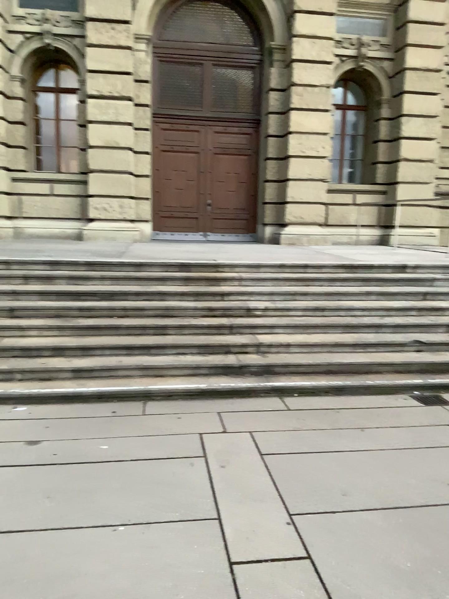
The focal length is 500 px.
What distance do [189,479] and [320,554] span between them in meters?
0.98

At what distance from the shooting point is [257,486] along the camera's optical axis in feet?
10.0

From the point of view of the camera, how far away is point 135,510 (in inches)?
109

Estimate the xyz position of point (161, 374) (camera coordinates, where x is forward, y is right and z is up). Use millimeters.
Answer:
(4949, -620, -812)

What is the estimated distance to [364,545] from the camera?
251 cm

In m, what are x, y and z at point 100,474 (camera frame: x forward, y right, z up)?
(3.15, -0.78, -1.16)

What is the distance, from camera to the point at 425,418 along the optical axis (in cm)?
419

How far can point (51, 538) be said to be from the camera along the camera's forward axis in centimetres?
251

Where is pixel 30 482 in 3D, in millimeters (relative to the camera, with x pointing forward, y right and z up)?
(3049, -1186, -1161)

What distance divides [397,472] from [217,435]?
4.30 ft

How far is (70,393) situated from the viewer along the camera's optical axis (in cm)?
461

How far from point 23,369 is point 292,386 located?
103 inches

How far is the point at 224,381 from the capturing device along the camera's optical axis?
4.91 m

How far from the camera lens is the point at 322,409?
4.38m

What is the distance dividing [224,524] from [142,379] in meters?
2.38

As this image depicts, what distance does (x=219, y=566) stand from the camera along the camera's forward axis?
2334 mm

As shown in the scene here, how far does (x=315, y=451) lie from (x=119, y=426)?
1.54 metres
